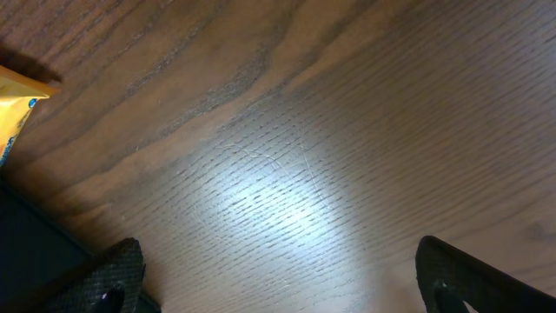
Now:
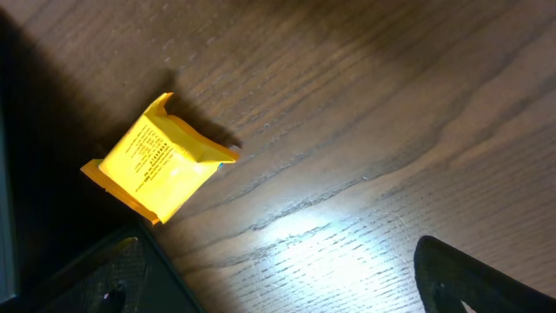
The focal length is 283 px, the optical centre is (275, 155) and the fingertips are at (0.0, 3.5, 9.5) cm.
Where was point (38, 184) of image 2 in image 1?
out of view
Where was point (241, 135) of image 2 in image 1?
[58, 67]
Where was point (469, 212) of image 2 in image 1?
[306, 137]
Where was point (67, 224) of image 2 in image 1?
out of view
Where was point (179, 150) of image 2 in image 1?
out of view
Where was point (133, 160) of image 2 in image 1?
out of view
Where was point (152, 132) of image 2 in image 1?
out of view
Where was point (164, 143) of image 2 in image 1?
out of view
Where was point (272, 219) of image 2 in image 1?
[118, 159]
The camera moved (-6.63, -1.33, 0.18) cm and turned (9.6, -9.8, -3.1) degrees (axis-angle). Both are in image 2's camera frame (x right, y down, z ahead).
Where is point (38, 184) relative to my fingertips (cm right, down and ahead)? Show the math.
Same point in image 1: out of view, so can't triangulate
Depth by eye ≈ 20.0 cm
Right of the camera ≈ -17.0 cm
Down from the camera ≈ 2.1 cm
From the fingertips = (right, down, depth) - fingertips = (-17.0, 2.1, 20.0) - (0.0, 3.5, 9.5) = (-17.0, -1.4, 10.5) cm
Would closing now pinch that exact spot? no
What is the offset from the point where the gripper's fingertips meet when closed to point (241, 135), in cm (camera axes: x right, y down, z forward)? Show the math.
Same point in image 1: (58, 67)
Lens distortion: small
Without the rotation = (58, 67) rotated by (-9.6, 9.8, 3.1) degrees = (136, 114)
Shift in x = 136 - 241 = -105 px
Pixels from centre = 136 - 275 = -139 px
Depth = (focal length * move right - pixels from centre * move ahead) / shift = (283 * (-6.63) - (-139) * 0.18) / (-105) = (-1876.29 - (-25.02)) / (-105) = -1851.27 / (-105) = 17.6 cm
Right of the camera = (x - centre x) * depth / focal length = (241 - 275) * 17.6 / 283 = -2.1 cm
Down from the camera = (y - centre y) * depth / focal length = (135 - 155) * 17.6 / 283 = -1.2 cm
From the fingertips = (right, down, depth) - fingertips = (-2.1, -1.2, 17.6) - (0.0, 3.5, 9.5) = (-2.1, -4.7, 8.1) cm
Would closing now pinch that exact spot? no
